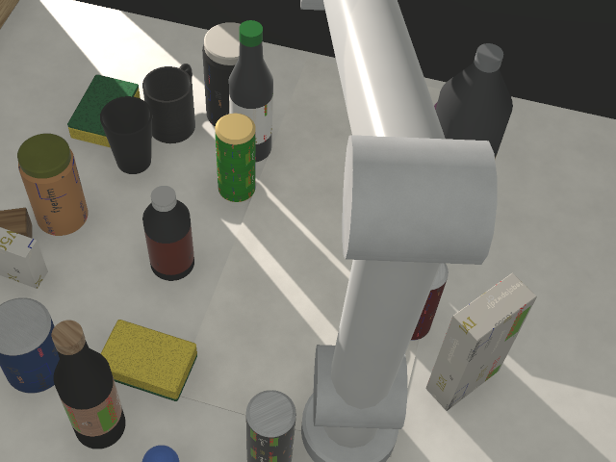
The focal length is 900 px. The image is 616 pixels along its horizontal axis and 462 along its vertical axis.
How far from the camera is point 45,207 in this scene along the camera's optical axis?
1.155m

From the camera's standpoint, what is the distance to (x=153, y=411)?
1.080 m

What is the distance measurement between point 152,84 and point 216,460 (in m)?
0.551

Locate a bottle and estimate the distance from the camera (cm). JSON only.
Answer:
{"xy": [253, 86], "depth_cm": 117.9}

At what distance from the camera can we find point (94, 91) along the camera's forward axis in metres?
1.326

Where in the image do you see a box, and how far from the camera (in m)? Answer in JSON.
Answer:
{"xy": [479, 341], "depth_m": 0.953}

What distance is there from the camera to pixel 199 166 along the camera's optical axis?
51.01 inches

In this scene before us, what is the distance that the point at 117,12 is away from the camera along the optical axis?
1.469 metres

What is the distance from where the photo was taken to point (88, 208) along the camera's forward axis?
1.244 metres

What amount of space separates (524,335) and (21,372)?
2.048 ft

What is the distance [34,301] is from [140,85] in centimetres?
46.7

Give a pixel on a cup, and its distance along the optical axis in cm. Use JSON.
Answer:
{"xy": [127, 120], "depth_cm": 126.3}

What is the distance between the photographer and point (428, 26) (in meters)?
1.480

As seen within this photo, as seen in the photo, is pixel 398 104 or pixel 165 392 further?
pixel 165 392

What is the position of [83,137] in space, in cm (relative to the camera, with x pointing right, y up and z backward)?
(-32.7, 13.6, -130.1)

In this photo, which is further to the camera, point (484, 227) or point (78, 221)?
point (78, 221)

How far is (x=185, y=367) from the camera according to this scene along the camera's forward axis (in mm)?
1080

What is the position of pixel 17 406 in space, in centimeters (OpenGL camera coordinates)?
(-34.9, -21.1, -107.4)

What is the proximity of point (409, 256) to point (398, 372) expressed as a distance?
0.356 metres

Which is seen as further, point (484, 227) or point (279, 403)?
point (279, 403)
